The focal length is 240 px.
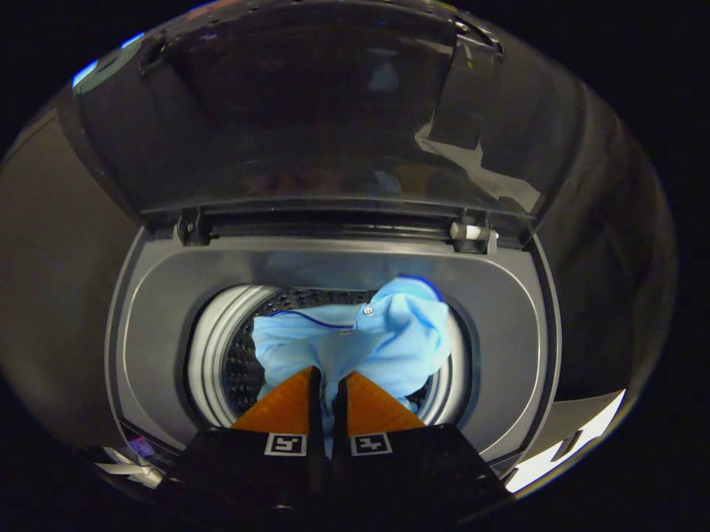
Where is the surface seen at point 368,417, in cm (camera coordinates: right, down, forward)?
(0.8, 7.4, 8.5)

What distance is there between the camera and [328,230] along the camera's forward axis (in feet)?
0.568

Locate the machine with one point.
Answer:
[147,332]

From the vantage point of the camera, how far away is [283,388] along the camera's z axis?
0.353 feet

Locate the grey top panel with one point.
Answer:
(331, 262)

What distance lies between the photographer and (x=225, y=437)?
0.054 metres

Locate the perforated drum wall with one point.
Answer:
[239,369]

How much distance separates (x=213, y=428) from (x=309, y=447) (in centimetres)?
3.7

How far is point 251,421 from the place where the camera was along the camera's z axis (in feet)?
0.242

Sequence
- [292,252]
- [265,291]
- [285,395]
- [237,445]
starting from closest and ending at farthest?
1. [237,445]
2. [285,395]
3. [292,252]
4. [265,291]

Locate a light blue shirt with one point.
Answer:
[369,335]

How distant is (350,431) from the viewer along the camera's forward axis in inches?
2.90

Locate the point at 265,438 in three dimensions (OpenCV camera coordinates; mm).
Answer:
(-30, 69, 59)

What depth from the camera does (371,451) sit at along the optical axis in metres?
0.057

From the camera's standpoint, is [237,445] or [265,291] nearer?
[237,445]

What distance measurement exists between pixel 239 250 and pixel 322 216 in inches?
2.59

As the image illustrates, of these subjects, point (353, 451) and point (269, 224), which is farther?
point (269, 224)

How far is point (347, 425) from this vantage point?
7.8 centimetres

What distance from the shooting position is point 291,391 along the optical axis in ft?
0.342

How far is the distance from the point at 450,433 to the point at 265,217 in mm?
185
